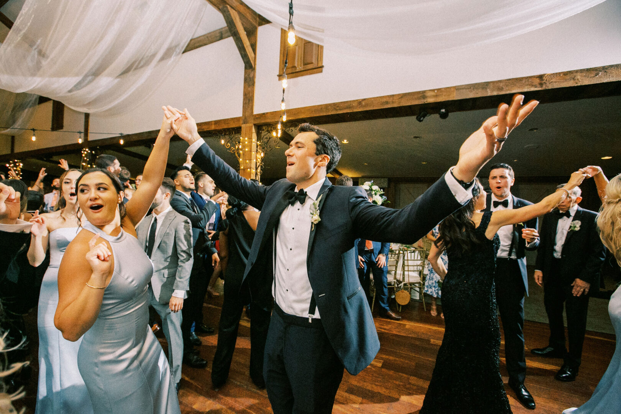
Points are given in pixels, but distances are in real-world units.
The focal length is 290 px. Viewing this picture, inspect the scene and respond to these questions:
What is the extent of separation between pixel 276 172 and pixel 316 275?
1147 centimetres

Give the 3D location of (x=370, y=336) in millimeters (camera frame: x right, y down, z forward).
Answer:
(268, 577, 1274)

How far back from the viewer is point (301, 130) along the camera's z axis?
4.75 ft

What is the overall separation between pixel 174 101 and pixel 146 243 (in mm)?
5064

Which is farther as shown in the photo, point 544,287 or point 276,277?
point 544,287

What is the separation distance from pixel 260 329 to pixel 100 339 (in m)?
1.43

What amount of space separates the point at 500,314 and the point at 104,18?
3.62 metres

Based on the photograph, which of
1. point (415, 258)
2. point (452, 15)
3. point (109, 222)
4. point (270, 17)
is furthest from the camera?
point (415, 258)

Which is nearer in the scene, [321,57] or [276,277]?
[276,277]

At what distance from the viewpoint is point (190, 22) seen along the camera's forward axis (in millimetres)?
2430

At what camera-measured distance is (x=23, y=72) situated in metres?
1.91

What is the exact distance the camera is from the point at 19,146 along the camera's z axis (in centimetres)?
952

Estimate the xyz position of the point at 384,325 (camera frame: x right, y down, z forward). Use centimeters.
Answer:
(100, 160, 386)

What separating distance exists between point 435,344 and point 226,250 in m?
2.66

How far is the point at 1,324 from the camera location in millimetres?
1095

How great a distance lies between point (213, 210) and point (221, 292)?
237cm

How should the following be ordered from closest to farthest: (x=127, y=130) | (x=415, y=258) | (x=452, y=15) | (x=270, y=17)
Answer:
1. (x=452, y=15)
2. (x=270, y=17)
3. (x=415, y=258)
4. (x=127, y=130)

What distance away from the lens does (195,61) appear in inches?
241

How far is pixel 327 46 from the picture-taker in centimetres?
223

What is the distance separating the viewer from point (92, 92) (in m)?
2.91

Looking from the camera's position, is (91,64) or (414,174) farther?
(414,174)

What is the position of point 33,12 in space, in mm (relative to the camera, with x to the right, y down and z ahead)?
(-1612, -1133, 1660)

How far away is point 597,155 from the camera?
700cm
